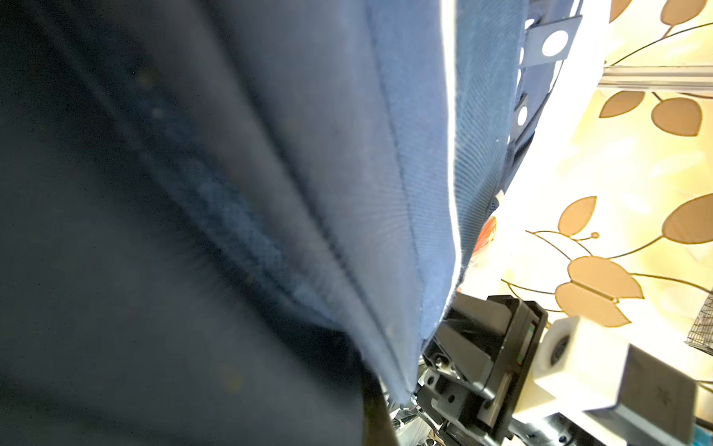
Estimate how far the surface at x=523, y=224 lies from the surface at x=604, y=89 in the physical scene. Measure in cm.
Answer: 40.6
I want to know how far the surface at x=604, y=89 is from the camera. Measure in cm.
Answer: 68.3
If I'm looking through this camera, how far away is the surface at x=567, y=304, in cm?
Answer: 63.5
I'd like the distance from the camera to the surface at x=523, y=224. Measure in cm.
Answer: 62.8
is the surface at x=627, y=244 further away than 30 cm from cam
Reply YES or NO.
Answer: YES
Which one is more in the foreground, the surface at x=661, y=330 or the surface at x=573, y=210?
Answer: surface at x=661, y=330
In this picture, how far from the camera is the surface at x=598, y=62, in cm?
Answer: 58.7
